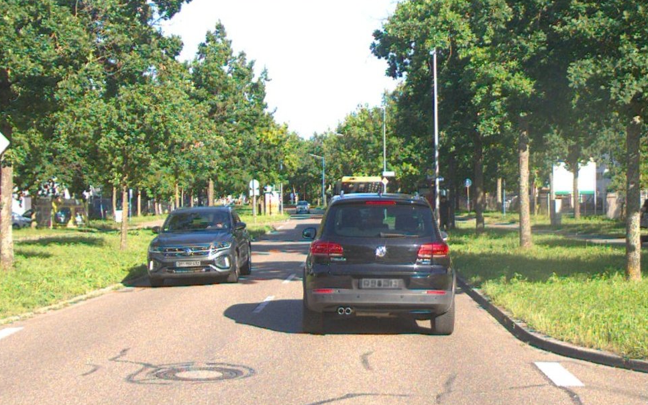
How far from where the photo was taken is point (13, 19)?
2252cm

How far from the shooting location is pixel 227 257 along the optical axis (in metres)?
22.4

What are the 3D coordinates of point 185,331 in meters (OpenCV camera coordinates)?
(-1.72, 1.53, 13.61)

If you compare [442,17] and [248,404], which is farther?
[442,17]

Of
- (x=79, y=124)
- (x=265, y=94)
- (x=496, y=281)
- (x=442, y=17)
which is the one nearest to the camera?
(x=496, y=281)

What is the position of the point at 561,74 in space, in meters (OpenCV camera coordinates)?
(4.08, -2.11, 18.45)

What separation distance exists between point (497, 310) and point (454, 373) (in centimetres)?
604

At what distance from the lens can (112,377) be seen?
10.0 m

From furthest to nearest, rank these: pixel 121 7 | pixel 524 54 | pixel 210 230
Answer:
pixel 121 7 > pixel 210 230 > pixel 524 54

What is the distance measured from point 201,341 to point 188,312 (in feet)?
12.5

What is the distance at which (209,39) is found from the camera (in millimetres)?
60251

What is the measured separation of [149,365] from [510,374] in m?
3.51

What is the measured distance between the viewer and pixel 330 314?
40.3 feet

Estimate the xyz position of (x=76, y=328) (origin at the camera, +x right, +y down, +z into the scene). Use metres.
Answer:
(-3.35, 1.62, 14.91)

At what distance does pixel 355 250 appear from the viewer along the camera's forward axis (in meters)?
12.1

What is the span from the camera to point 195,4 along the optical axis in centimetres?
2545

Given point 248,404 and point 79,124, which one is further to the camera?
point 79,124

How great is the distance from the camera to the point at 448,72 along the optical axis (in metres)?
41.6

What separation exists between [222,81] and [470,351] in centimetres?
4732

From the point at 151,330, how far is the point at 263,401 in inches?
226

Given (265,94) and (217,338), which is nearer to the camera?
(217,338)

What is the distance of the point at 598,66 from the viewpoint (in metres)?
15.9

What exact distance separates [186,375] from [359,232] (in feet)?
9.57
